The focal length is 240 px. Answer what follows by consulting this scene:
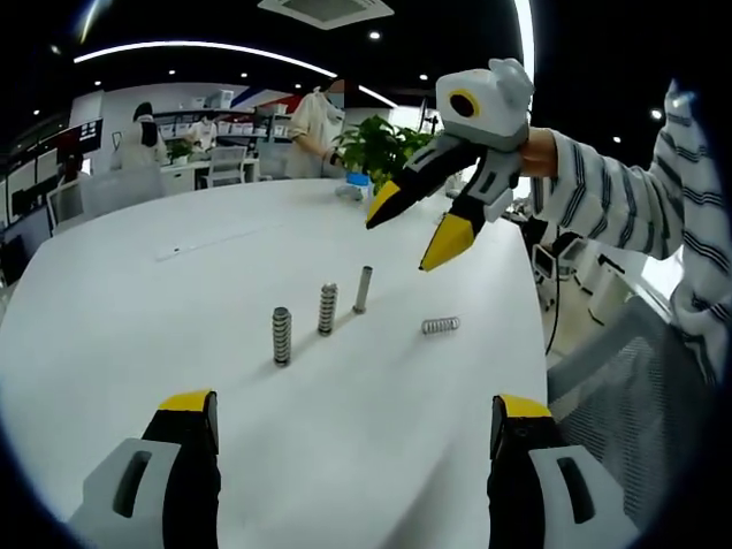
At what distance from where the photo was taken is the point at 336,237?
511 mm

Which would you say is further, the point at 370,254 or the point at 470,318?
the point at 370,254

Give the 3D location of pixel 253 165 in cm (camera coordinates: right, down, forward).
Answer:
(-140.8, -140.1, 263.2)

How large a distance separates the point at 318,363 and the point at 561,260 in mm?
2621

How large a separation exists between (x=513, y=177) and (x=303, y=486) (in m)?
0.277

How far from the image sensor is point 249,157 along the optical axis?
2.804 meters

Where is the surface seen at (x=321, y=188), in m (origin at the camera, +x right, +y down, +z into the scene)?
(-0.205, -0.405, 1.077)

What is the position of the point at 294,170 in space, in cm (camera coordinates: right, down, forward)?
(-46.3, -67.8, 143.6)

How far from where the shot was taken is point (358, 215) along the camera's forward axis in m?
0.708

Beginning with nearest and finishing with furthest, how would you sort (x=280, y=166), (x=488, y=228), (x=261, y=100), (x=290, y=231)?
(x=290, y=231) → (x=488, y=228) → (x=280, y=166) → (x=261, y=100)

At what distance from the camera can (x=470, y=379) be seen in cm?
22.1

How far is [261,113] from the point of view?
10.687 ft

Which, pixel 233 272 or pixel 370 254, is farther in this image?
pixel 370 254

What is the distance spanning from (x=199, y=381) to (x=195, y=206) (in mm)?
650

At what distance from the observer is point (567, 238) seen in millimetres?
1819

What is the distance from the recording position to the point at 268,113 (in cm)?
335.9

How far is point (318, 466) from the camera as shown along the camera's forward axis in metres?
0.125

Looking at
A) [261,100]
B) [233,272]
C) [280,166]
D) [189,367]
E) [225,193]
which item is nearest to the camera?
[189,367]

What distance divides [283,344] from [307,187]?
1034 mm

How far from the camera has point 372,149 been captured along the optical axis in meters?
0.686

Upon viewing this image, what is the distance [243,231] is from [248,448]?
1.419 feet

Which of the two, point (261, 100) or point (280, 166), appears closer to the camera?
point (280, 166)

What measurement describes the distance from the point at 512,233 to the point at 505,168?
3.892 ft
